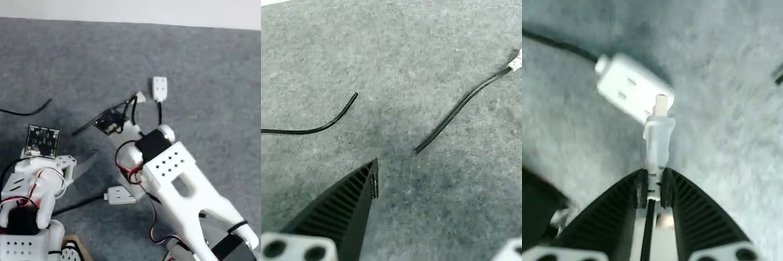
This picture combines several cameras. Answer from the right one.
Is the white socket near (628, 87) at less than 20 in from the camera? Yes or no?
yes
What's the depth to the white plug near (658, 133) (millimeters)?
135 mm
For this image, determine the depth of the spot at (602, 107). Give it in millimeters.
195 mm
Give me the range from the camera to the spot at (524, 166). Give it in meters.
0.225 m
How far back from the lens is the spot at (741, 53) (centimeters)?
16.7 cm
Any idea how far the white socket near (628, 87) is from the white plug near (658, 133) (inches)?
1.9 in
